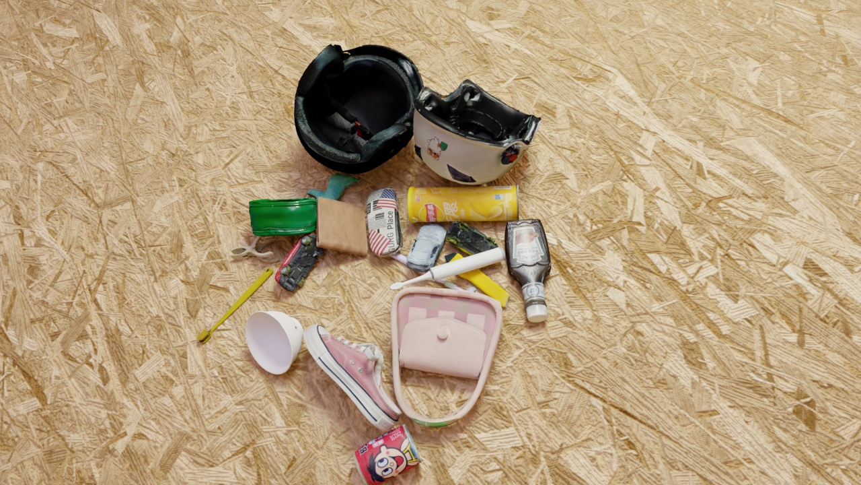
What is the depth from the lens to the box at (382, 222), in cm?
121.8
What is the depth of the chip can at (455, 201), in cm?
119.6
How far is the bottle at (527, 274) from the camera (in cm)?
112.3
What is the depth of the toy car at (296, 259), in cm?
119.1
